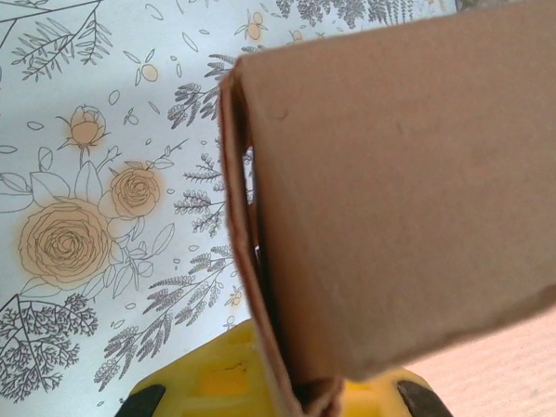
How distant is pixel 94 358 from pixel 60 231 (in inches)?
2.58

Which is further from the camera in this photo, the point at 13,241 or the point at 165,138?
the point at 165,138

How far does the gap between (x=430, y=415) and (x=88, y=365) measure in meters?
0.174

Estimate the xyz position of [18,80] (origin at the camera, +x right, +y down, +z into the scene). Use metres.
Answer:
(-0.112, -0.055, 0.153)

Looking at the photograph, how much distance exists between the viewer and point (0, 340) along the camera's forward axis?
15.0 centimetres

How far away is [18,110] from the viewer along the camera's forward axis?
0.153 m

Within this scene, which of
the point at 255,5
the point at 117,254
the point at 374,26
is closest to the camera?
the point at 117,254

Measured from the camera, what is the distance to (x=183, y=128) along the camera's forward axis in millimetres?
212

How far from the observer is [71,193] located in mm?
169

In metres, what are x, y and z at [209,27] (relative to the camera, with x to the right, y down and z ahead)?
(-0.042, -0.112, 0.223)

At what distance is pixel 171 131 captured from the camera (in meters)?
0.206

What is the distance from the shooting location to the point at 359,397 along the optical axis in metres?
0.059

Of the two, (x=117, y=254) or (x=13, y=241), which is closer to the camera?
(x=13, y=241)

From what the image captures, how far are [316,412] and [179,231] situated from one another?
167 millimetres

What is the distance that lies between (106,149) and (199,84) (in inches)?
2.79

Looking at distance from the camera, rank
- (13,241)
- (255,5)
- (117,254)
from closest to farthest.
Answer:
1. (13,241)
2. (117,254)
3. (255,5)

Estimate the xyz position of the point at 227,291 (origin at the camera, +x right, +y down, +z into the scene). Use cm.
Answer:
(-3.3, 5.4, 23.7)

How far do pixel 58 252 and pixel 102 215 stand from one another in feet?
0.086

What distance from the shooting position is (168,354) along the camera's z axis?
207 mm

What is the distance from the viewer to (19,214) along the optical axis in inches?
6.08

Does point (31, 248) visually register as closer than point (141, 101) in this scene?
Yes

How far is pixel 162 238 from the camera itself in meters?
0.203

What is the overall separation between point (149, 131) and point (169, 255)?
70mm
